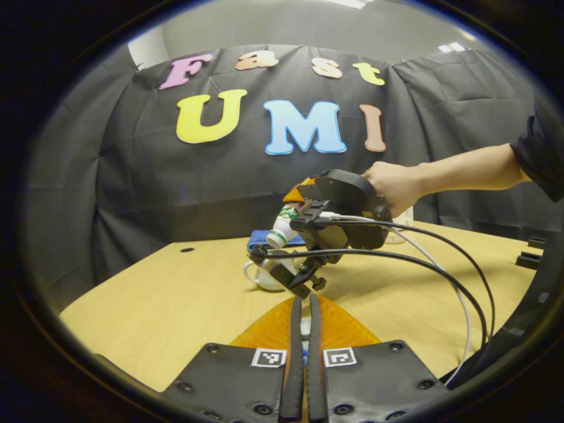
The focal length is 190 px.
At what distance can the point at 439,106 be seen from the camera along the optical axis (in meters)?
0.605

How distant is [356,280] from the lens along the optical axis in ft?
1.135

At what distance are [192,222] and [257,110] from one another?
68.0cm

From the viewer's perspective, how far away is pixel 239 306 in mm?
299

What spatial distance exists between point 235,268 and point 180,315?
9.50 inches

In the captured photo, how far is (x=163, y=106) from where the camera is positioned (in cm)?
73.4

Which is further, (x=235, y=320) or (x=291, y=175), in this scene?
(x=291, y=175)

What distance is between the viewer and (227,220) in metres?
0.835

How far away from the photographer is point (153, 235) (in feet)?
2.668

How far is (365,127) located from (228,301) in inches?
41.04

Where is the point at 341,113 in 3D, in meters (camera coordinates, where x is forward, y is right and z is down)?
(0.832, 0.298, -0.597)

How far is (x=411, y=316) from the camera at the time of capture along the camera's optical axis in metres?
0.189

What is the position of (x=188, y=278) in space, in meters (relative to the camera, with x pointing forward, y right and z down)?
(0.424, -0.251, 0.196)

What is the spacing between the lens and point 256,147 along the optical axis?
0.807 metres

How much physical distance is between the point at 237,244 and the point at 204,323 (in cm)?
51.5

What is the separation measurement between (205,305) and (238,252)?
337 millimetres

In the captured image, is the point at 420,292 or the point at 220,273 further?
the point at 220,273

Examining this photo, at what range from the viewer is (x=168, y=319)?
23.8 centimetres

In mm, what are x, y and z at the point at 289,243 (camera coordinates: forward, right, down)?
(642, 24, 126)

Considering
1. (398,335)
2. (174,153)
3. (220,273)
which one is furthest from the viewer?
(174,153)

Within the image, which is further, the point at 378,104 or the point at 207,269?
the point at 378,104

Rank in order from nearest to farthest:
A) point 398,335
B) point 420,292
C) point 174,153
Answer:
point 398,335, point 420,292, point 174,153

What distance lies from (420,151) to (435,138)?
0.132 meters
